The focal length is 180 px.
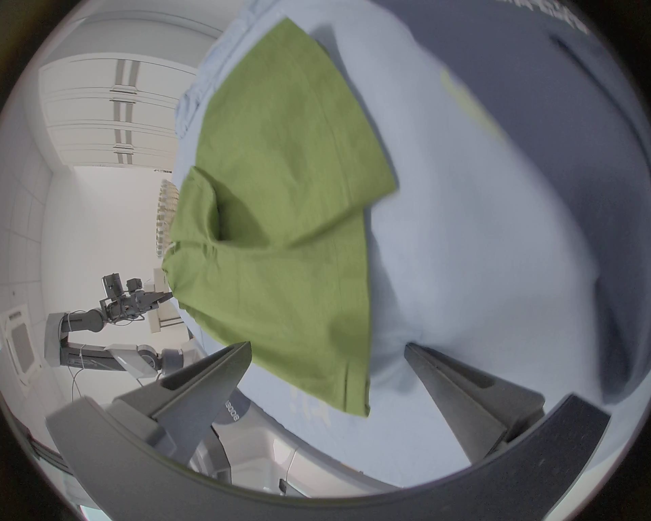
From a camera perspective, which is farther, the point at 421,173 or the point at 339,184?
the point at 339,184

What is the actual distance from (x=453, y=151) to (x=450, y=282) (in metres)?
0.056

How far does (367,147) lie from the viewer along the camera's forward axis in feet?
0.256

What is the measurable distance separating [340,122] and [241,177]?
102 mm

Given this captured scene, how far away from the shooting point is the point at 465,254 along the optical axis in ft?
0.209

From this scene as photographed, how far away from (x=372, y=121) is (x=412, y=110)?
2.1cm

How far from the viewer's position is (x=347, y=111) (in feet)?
0.264

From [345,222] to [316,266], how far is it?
3.2cm

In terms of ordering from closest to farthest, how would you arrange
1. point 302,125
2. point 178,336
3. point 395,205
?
point 395,205 < point 302,125 < point 178,336

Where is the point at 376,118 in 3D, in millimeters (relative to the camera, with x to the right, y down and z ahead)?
(26, -73, 73)

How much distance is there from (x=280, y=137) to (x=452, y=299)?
146 mm

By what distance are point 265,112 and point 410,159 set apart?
0.125 meters

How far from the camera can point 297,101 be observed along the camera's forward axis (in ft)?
0.319

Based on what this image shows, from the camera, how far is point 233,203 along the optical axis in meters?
0.155

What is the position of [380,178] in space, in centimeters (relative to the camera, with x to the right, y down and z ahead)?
(2.7, -3.9, 7.8)

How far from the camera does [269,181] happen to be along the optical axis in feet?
0.401

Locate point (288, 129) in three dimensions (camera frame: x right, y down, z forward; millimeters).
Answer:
(-26, -93, 106)

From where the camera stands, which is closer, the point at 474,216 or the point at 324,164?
the point at 474,216

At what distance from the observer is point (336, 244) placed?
0.323 ft

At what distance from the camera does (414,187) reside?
0.070m

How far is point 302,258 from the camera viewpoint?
0.369 ft

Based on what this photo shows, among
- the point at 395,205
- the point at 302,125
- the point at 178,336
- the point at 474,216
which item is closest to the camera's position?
the point at 474,216

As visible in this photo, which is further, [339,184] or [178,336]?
[178,336]
